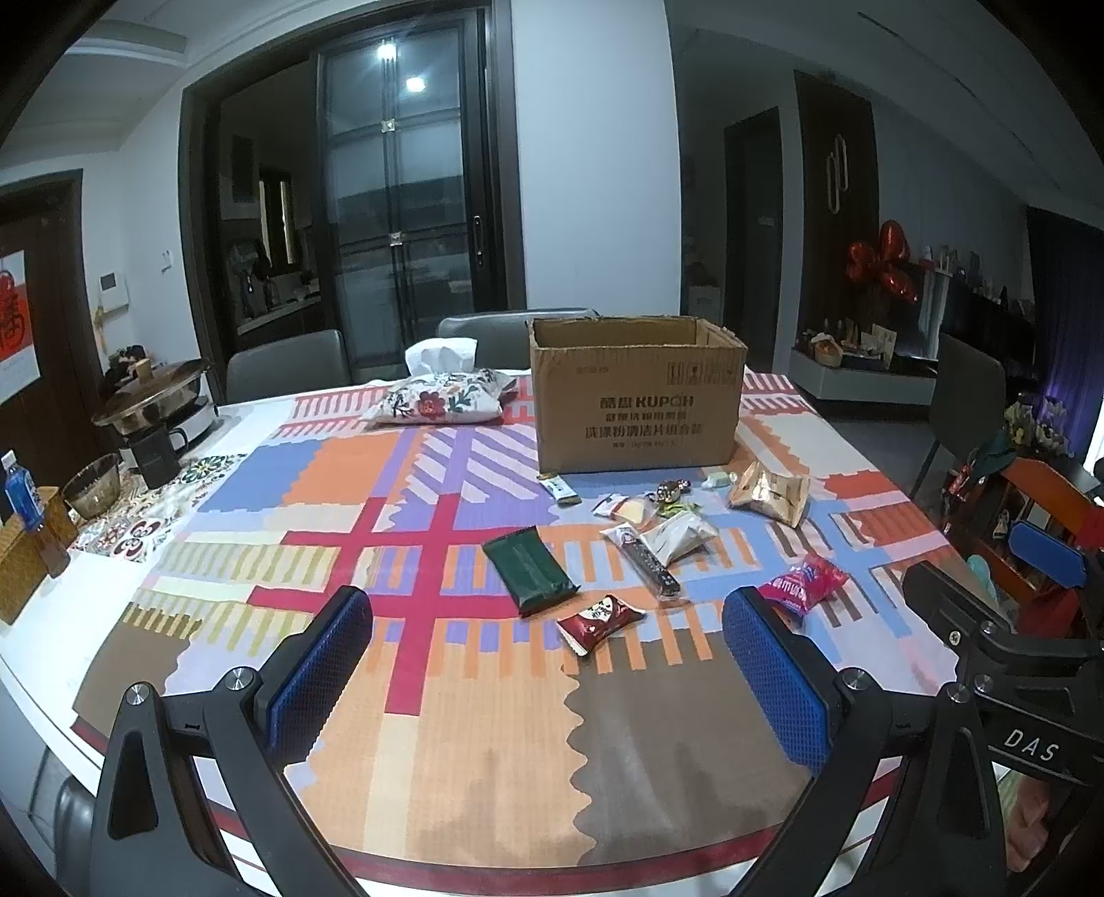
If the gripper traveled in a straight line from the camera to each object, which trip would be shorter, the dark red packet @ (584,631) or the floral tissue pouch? the dark red packet
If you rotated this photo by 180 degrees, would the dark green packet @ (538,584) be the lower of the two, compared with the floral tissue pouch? no
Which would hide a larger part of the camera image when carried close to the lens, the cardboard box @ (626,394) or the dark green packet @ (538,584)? the cardboard box
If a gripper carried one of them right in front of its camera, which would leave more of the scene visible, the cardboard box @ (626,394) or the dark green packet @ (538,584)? the dark green packet
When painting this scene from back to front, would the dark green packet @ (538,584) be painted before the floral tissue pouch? no
